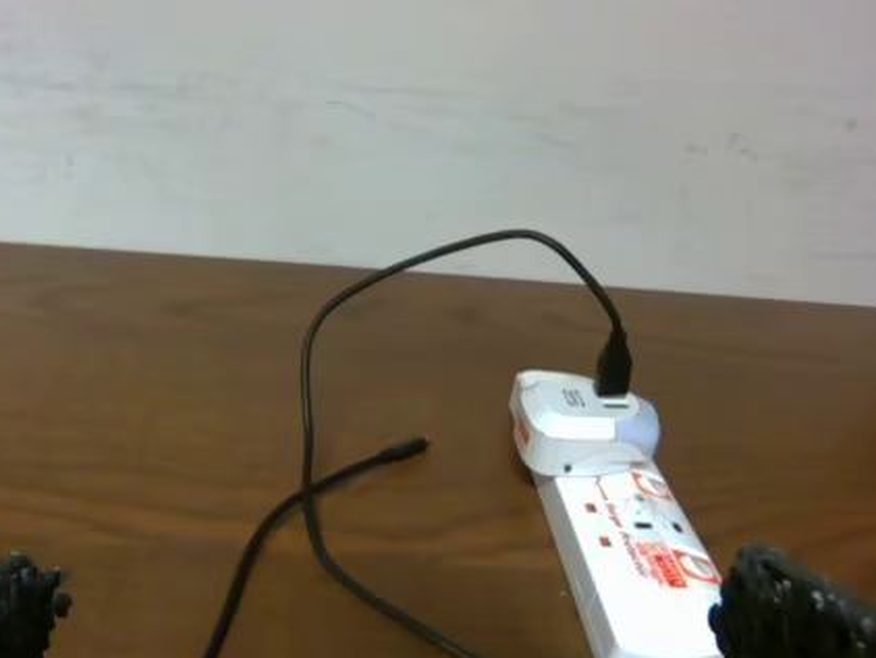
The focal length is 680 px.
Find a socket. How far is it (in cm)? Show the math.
Pixel: (640, 565)
Edges: (574, 596), (704, 553)
Apparent size = sqrt((704 - 574)^2 + (596 - 553)^2) = 137 px
Actual size ≈ 6.1 cm
Depth = focal length * actual size / apparent size = 680 * 6.1 / 137 = 30.3 cm
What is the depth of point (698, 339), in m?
0.55
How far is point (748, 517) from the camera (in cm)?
36.6
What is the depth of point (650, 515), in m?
0.32
